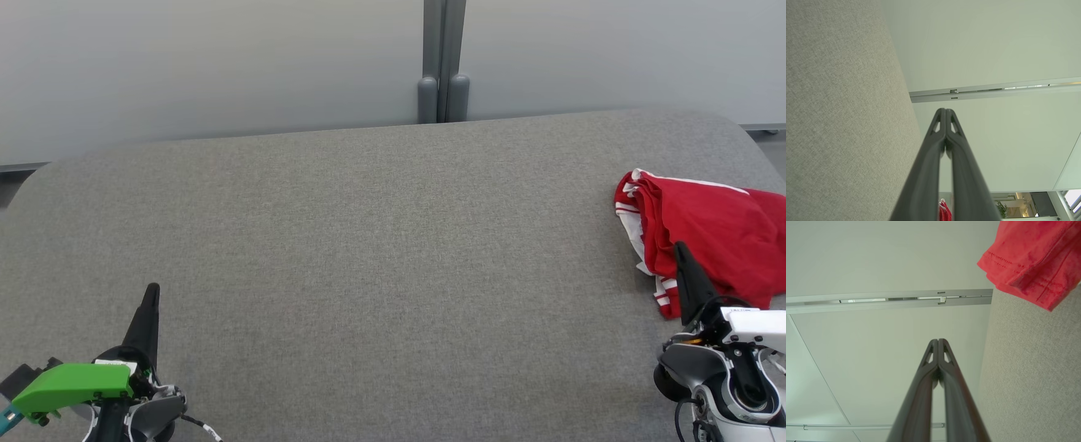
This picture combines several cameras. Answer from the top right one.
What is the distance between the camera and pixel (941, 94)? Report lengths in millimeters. Its depth is about 780 millimeters.
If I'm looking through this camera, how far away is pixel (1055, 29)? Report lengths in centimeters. 54.4 centimeters.
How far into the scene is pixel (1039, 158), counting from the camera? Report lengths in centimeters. 96.9 centimeters or so.
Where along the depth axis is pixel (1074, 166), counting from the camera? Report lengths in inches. Close to 38.8 inches.
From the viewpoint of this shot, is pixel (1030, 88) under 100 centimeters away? Yes
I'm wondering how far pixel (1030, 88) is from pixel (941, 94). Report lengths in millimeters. 441 millimeters
